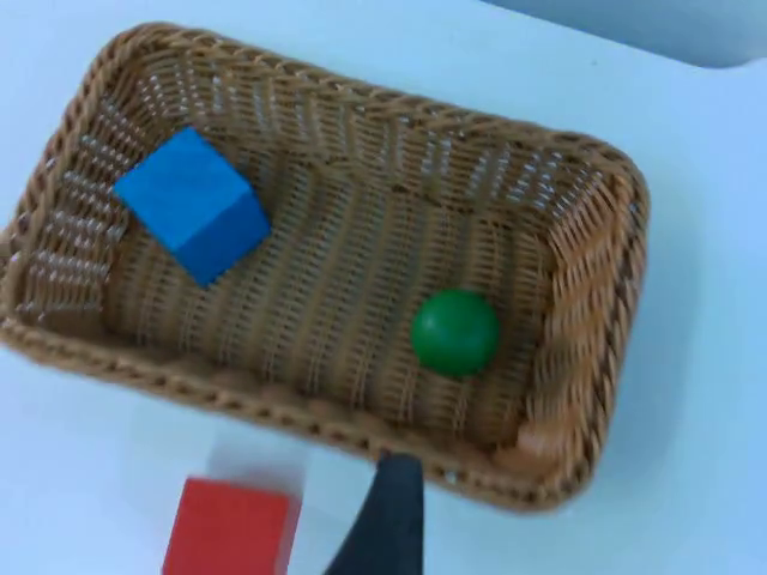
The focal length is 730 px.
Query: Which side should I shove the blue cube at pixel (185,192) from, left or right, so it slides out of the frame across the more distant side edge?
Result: Left
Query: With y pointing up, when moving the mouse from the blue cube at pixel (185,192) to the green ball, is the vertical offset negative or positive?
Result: Negative
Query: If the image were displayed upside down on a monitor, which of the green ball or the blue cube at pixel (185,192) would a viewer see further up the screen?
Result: The green ball
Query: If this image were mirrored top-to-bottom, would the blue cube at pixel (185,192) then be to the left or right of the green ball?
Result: Left
